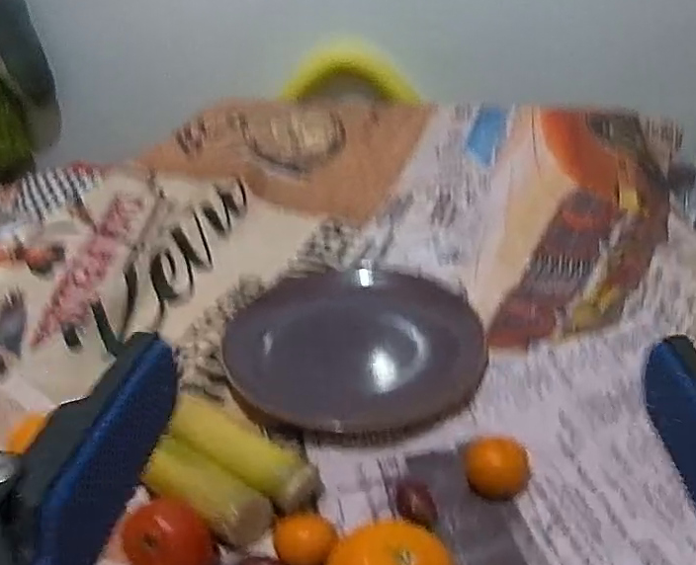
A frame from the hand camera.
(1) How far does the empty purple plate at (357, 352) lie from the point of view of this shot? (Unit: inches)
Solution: approx. 18.0 in
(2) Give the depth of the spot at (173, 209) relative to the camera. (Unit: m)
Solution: approx. 0.649 m
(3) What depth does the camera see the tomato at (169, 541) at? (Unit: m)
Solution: approx. 0.282 m
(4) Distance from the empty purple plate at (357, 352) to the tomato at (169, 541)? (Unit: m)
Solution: approx. 0.217 m
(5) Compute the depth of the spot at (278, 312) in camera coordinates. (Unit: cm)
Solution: approx. 49.1 cm
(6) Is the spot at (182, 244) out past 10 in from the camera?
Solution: yep
